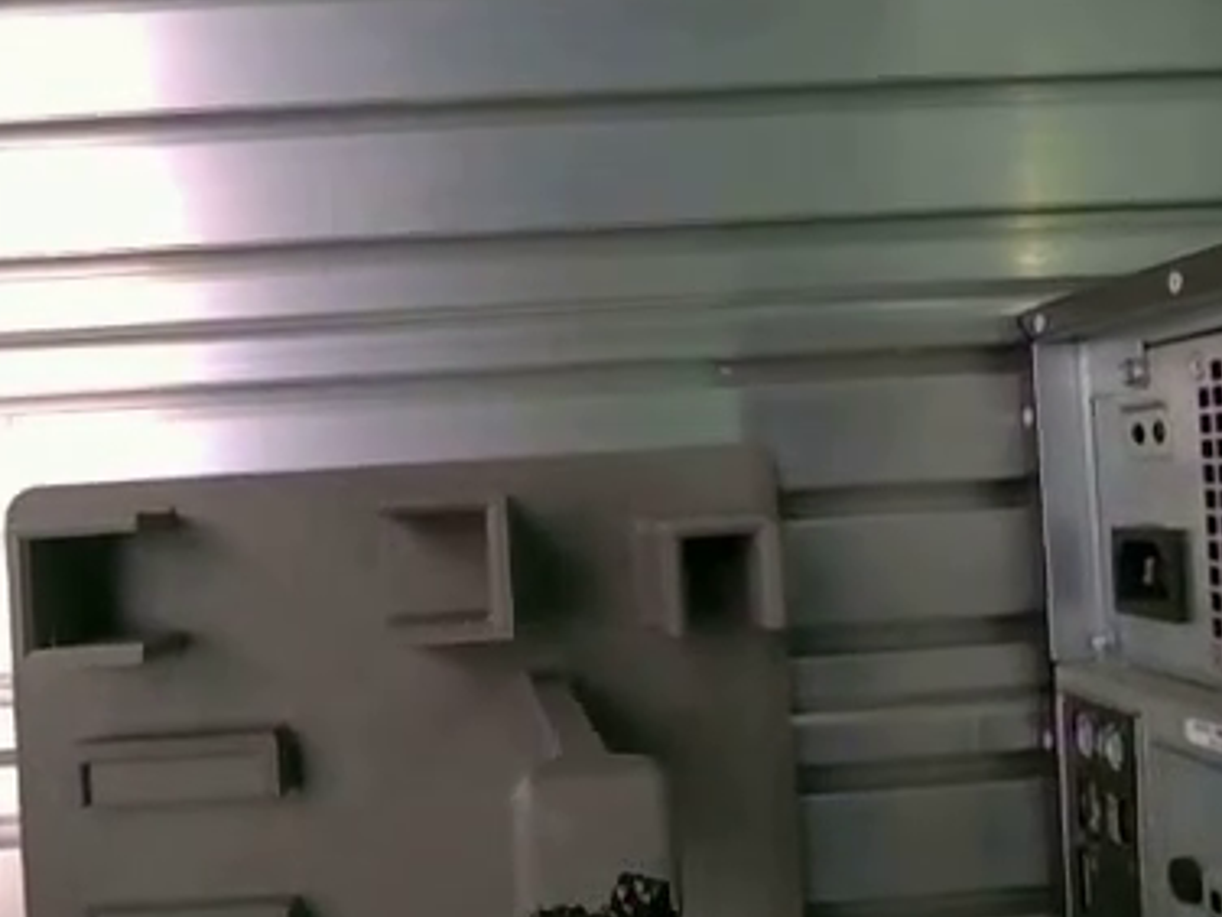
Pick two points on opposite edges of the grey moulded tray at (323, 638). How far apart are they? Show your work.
Physical span ≈ 21.6 cm
Opposite edges: (25, 822), (793, 763)
Apparent span = √((793 − 25)² + (822 − 763)²) = 770 px
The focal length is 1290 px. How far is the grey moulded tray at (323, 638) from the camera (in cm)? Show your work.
Distance = focal length × physical span / apparent span = 1290 × 21.6 / 770 = 36.2 cm
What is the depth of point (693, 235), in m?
0.37
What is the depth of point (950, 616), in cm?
37.3
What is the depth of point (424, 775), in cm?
36.0
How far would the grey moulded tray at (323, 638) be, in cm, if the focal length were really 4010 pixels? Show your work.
Distance = focal length × physical span / apparent span = 4010 × 21.6 / 770 = 112.5 cm
